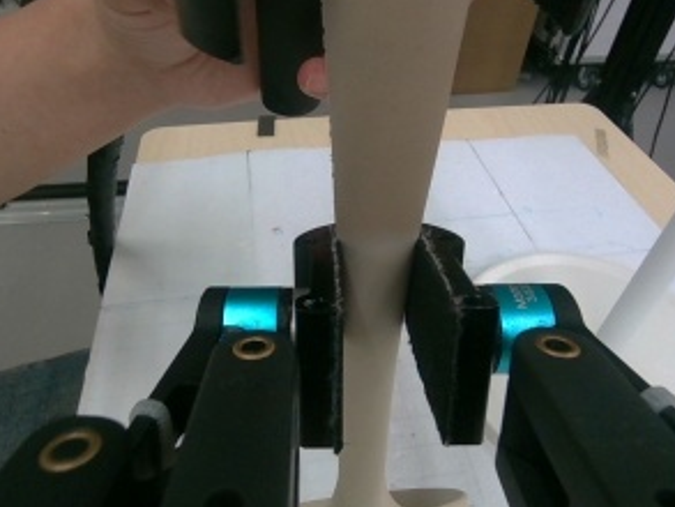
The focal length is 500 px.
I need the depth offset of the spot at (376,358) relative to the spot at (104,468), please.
around 6.9 cm
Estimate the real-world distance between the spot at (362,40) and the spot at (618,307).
around 31.8 cm
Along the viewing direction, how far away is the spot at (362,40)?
around 6.5 cm
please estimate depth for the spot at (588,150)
around 58.1 cm
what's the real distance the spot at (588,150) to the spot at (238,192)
around 40.0 cm
